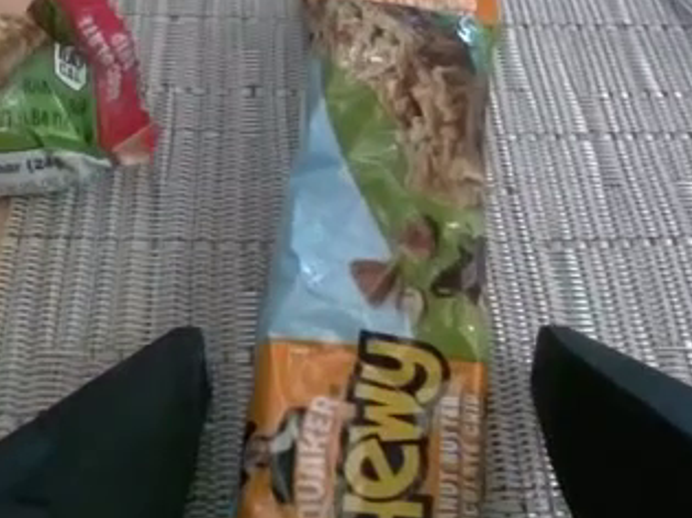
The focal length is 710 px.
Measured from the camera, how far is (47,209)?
11.5 cm

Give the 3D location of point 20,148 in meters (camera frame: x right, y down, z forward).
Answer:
(-0.051, -0.017, 0.107)

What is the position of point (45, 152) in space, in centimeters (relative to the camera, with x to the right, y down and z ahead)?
(-4.7, -1.7, 10.9)

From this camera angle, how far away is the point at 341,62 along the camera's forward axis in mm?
113

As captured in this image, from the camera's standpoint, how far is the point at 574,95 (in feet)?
0.47

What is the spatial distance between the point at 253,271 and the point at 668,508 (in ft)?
0.22

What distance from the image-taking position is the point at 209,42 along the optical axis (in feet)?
0.45

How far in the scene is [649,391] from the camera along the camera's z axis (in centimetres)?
8.2

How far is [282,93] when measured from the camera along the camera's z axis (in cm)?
13.3

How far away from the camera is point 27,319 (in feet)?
0.35

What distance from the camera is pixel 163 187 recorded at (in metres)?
0.12

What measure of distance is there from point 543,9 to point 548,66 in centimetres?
1.7

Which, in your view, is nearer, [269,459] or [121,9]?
[269,459]

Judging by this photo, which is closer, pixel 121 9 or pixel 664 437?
pixel 664 437

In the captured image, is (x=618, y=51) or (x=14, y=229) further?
(x=618, y=51)

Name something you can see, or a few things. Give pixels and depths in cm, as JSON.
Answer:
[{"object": "granola bar", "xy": [383, 363], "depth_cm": 9.2}]

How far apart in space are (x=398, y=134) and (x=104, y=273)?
0.05 metres

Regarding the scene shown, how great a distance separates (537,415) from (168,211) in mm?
67
